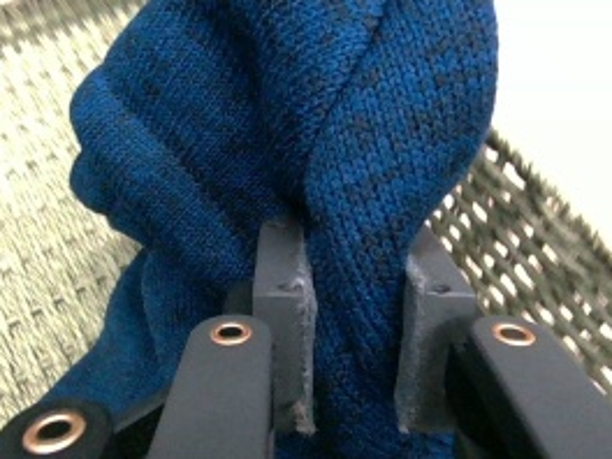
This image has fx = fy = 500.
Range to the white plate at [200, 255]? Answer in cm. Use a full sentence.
I can't answer that: there isn't a white plate in the photo.
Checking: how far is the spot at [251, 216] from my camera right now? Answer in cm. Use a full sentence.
The distance between the camera and the spot at [251, 216] comes out to 11.1 centimeters.
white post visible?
no
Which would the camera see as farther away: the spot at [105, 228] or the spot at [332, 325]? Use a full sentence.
Of the spot at [105, 228] and the spot at [332, 325], the one farther from the camera is the spot at [105, 228].
